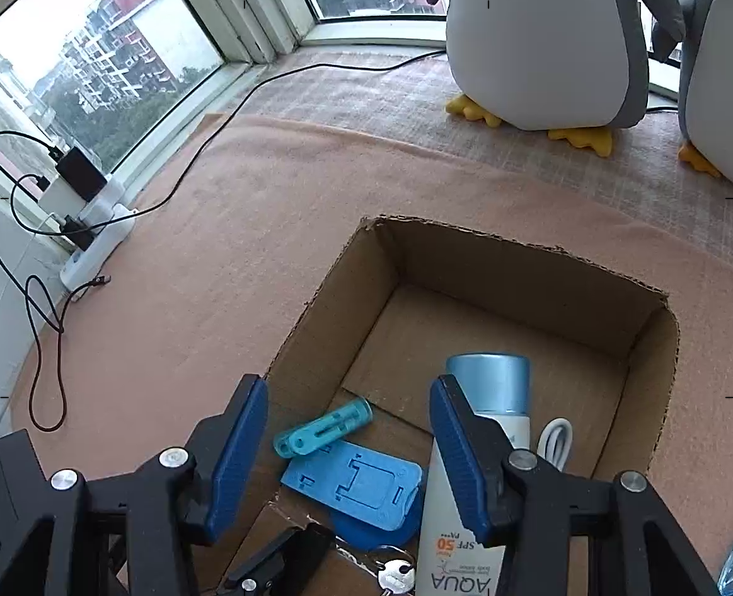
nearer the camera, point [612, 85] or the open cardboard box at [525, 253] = open cardboard box at [525, 253]
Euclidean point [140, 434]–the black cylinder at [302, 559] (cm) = 18
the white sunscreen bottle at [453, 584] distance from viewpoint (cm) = 14
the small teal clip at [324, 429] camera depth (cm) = 20
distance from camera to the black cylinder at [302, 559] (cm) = 17
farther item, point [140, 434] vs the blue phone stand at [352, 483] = point [140, 434]
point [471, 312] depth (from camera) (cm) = 22
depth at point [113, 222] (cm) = 38
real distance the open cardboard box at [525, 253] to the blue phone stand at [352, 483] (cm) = 14
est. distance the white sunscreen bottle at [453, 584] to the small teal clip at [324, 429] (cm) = 11
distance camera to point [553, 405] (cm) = 18
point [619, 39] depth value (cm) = 18
